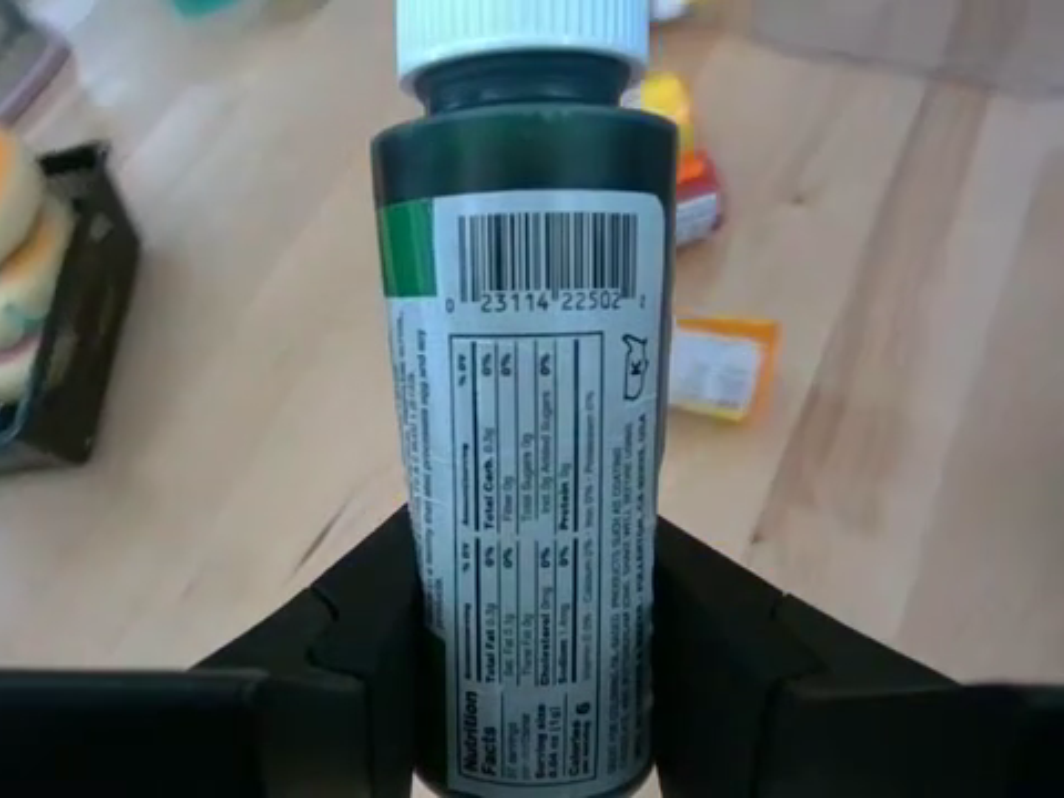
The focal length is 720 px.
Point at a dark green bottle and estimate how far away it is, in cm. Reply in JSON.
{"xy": [526, 380], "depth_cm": 7.4}
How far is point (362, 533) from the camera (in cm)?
26.8
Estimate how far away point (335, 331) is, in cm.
31.6
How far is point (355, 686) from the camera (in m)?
0.056
